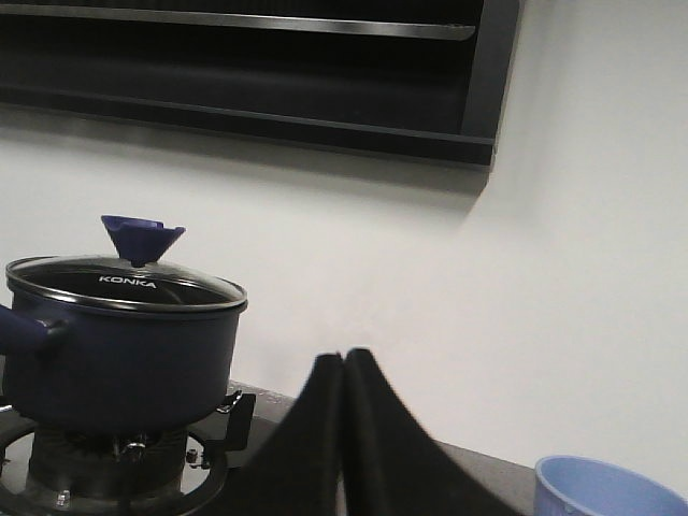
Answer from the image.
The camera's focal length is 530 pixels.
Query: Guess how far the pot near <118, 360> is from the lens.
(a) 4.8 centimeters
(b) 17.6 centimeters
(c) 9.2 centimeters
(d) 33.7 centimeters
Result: d
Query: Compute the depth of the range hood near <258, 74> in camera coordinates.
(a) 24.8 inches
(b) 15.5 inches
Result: a
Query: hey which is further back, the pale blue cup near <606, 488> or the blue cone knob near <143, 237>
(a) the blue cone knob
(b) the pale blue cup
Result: a
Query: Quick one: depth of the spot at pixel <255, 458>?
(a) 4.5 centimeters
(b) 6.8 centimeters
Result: b
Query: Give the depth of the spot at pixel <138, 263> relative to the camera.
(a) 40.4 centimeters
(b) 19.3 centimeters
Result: a
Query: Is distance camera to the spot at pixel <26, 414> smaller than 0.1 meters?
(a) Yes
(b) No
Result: b
